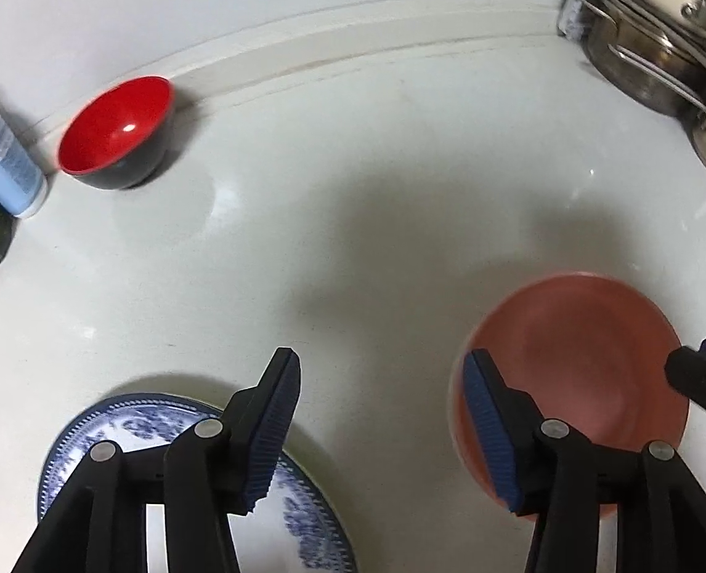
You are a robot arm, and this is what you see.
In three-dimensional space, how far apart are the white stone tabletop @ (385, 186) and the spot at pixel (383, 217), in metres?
0.030

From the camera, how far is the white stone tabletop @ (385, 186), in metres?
0.286

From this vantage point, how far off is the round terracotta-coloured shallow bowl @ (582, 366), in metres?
0.179

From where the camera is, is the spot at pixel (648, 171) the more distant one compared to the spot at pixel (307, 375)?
Yes.

